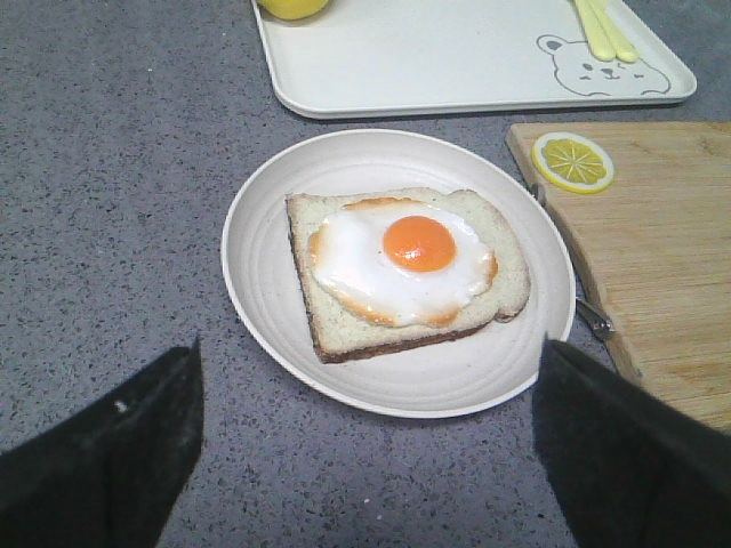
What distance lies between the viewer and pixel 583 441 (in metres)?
0.089

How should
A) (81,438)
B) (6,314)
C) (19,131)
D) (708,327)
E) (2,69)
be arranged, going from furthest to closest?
(2,69), (19,131), (708,327), (6,314), (81,438)

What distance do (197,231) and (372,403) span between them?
15.0 cm

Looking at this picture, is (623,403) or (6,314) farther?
(6,314)

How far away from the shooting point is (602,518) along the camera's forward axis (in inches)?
3.32

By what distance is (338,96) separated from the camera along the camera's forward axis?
1.423 feet

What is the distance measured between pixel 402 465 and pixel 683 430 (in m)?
0.207

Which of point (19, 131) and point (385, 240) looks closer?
point (385, 240)

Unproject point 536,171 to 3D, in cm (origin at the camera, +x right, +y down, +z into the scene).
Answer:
(11.8, -5.3, 39.0)

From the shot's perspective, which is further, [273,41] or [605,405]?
[273,41]

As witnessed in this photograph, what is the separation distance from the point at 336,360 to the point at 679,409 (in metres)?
0.178

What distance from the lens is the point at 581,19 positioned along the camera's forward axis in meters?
0.556

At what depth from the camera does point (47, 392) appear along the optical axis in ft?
0.859

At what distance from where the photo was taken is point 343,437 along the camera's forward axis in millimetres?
269

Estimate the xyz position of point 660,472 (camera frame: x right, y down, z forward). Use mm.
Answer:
(38, 29, 73)

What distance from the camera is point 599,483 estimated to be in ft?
0.279

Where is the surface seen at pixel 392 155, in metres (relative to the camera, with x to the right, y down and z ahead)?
(0.017, -0.063, 0.377)

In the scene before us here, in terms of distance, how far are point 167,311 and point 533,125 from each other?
0.959 feet

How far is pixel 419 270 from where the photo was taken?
306mm

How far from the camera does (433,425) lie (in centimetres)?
27.9

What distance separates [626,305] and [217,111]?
297 millimetres

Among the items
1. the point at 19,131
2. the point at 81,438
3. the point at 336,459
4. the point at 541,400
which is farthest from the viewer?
the point at 19,131

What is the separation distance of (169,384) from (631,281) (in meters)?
0.314
